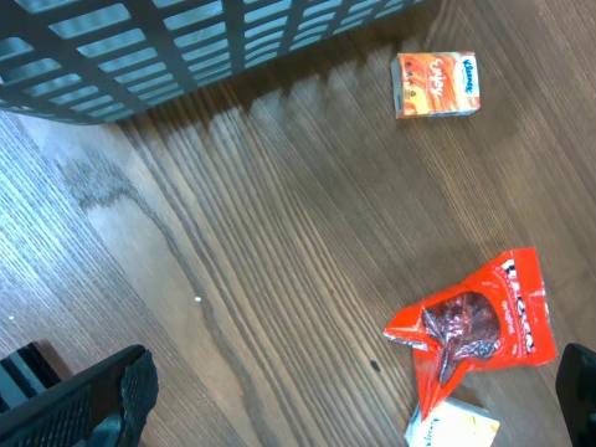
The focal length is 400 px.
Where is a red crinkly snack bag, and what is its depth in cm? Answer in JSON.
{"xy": [476, 328], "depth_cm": 34.3}
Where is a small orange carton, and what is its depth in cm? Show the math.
Location: (435, 76)
Endpoints: (393, 86), (479, 82)
Span in the image = sqrt((479 - 393)^2 + (86 - 82)^2) = 86 px
True span ≈ 7.8 cm
Distance = focal length * true span / span in the image = 400 * 7.8 / 86 = 36.3 cm
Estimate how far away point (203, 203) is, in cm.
33.7
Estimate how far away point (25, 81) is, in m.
0.172
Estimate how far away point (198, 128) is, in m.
0.335
